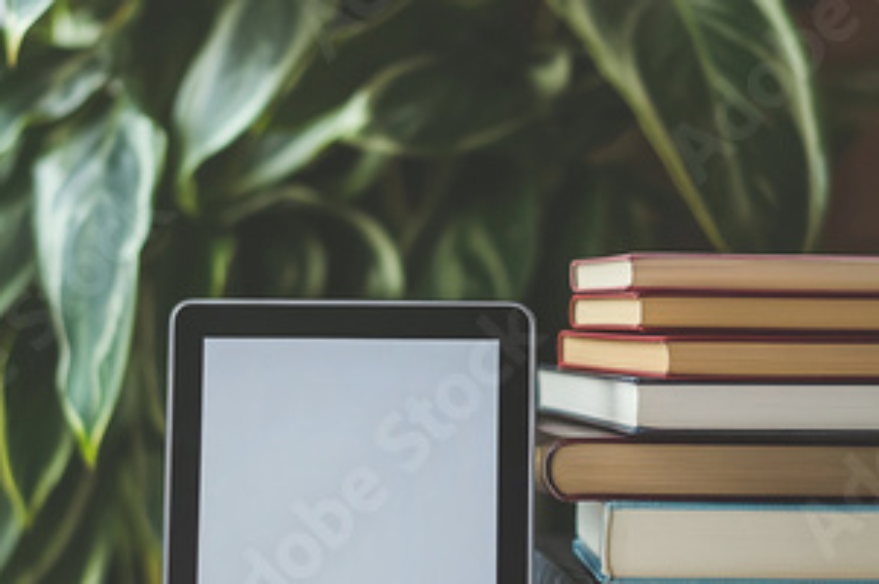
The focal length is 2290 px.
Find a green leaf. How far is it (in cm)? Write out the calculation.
Location: (94, 255)
Opposite edges: (89, 462), (118, 100)
Span in pixels = √((118 − 89)² + (462 − 100)²) = 363 px
Real span ≈ 18.1 cm
Depth = focal length × real span ÷ span in pixels = 2290 × 18.1 ÷ 363 = 114.2 cm
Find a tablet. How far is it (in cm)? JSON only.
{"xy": [346, 547], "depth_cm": 92.4}
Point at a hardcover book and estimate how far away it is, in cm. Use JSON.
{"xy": [819, 404], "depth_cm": 92.1}
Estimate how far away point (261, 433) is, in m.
0.926
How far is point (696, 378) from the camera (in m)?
0.915
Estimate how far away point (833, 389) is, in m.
0.920
